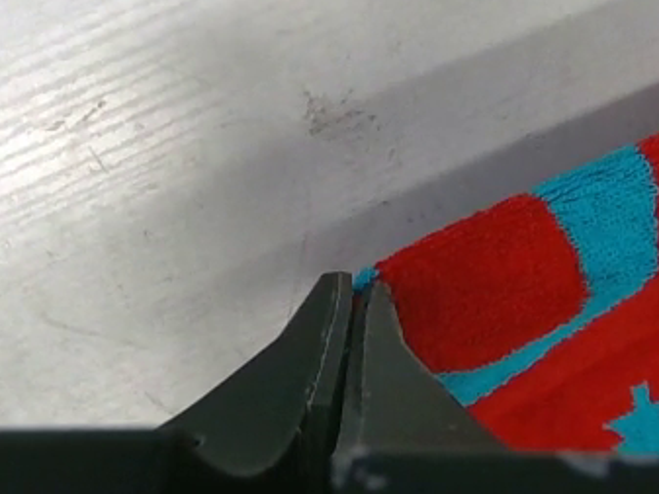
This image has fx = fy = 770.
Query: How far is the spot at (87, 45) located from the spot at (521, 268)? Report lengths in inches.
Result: Approximately 4.7 in.
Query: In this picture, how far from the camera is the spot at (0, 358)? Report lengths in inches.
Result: Approximately 8.2 in.
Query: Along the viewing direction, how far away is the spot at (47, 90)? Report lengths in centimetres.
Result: Approximately 19.5 cm.
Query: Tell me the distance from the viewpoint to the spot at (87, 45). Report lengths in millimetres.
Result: Approximately 194 mm.
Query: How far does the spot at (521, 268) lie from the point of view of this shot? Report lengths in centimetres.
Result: Approximately 15.8 cm.
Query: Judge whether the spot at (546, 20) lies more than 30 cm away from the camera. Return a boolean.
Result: False
